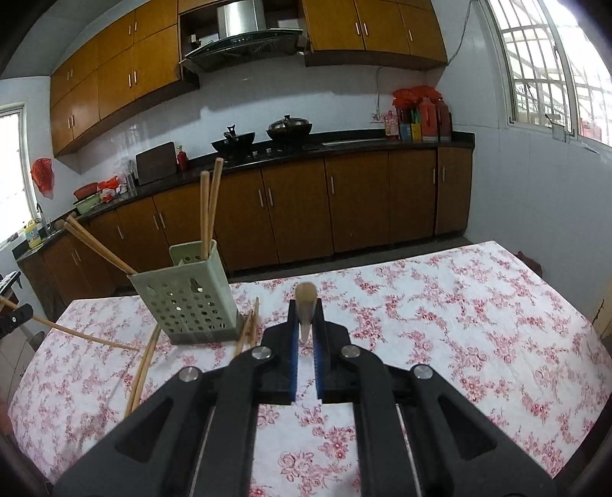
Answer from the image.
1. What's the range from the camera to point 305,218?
Roughly 57.4 inches.
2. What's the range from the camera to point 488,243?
Roughly 17.9 inches.
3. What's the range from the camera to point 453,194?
Roughly 56.9 inches.
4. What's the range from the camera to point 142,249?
Roughly 56.1 inches.
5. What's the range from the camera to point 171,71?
Roughly 41.5 inches.
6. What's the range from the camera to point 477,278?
Roughly 14.1 inches.
